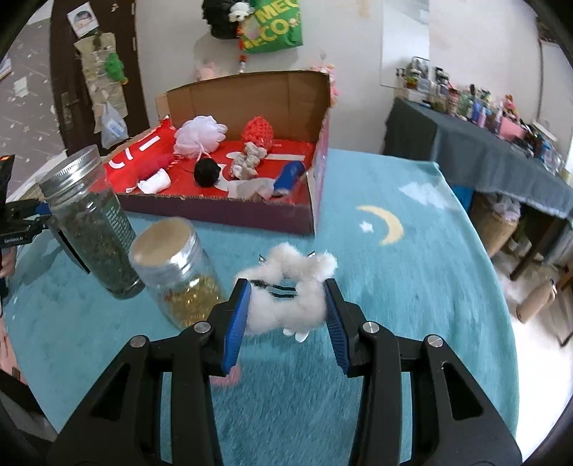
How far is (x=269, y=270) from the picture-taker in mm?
132

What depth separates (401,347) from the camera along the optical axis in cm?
6.5

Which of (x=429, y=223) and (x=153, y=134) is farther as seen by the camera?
(x=153, y=134)

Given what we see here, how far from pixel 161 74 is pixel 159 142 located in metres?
1.433

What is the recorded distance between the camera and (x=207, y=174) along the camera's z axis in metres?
0.269

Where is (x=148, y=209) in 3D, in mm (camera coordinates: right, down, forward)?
(-169, -25, 237)

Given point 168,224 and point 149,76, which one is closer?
point 168,224

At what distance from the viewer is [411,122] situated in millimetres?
737

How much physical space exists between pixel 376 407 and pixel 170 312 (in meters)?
0.122

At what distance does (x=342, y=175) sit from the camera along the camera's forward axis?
12.01 inches

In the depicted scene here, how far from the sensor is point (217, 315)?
8.6 centimetres

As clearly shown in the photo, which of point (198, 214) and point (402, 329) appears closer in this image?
point (402, 329)

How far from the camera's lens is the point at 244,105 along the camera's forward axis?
37.5 cm

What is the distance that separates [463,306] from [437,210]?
0.145 meters

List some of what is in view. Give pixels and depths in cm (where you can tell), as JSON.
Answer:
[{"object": "teal cloth", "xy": [412, 304], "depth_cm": 14.7}, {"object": "white fluffy tuft", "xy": [292, 290]}]

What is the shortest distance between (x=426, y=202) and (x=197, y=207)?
281 mm

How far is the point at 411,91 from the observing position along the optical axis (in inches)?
34.70

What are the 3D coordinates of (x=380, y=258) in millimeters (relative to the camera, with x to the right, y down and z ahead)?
(86, 27, 186)
